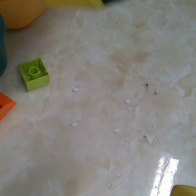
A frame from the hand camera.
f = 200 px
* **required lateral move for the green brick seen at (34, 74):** Left.
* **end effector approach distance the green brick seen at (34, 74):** 19.7 centimeters.
